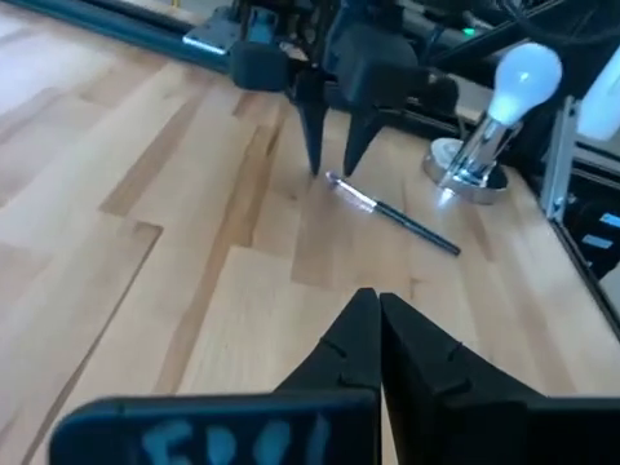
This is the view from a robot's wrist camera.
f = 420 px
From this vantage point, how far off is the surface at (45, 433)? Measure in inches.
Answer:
6.9
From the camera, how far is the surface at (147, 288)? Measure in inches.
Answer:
9.5
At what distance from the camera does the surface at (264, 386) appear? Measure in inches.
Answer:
8.4
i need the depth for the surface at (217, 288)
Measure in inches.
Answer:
10.0
